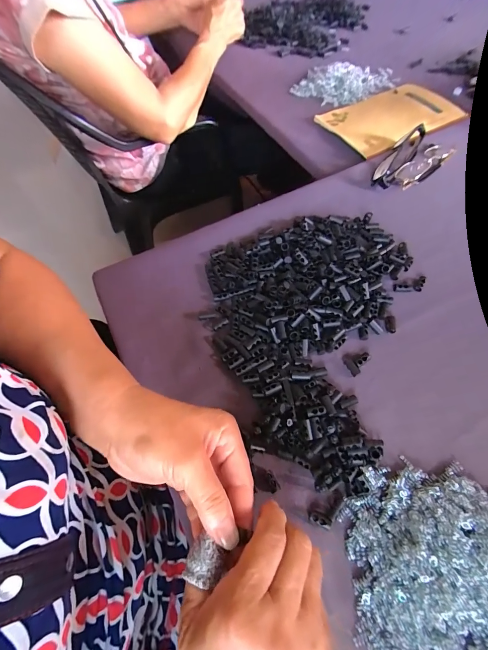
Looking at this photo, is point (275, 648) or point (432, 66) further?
point (432, 66)

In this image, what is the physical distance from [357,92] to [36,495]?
742 mm

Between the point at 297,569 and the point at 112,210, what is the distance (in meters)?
1.123

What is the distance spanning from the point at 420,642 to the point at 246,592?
0.522ft

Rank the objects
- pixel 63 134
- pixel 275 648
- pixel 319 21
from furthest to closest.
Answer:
pixel 319 21, pixel 63 134, pixel 275 648

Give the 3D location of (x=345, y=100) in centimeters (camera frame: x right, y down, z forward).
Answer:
(19.1, -42.2, 57.3)

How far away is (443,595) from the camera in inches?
8.48

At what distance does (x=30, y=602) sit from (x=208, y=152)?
2.485 ft

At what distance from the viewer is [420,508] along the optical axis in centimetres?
24.6

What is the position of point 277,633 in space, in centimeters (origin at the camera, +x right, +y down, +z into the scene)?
(1.7, 15.8, 15.6)

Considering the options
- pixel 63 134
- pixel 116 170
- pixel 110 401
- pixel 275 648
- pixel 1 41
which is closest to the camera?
pixel 275 648

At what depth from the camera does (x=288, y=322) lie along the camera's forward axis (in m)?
0.325

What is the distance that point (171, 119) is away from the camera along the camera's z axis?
0.542 m

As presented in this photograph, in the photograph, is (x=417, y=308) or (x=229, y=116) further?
(x=229, y=116)

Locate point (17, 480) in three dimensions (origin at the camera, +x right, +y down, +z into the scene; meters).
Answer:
(-0.126, 0.087, 0.170)

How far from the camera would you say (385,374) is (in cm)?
31.5

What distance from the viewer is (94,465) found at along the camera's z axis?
10.25 inches

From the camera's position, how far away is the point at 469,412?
0.969 ft

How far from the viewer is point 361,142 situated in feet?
1.614

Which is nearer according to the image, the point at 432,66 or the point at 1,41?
the point at 1,41

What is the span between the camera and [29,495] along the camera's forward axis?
172 mm

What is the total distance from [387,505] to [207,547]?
15.2cm

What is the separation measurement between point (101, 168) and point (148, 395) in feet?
2.166
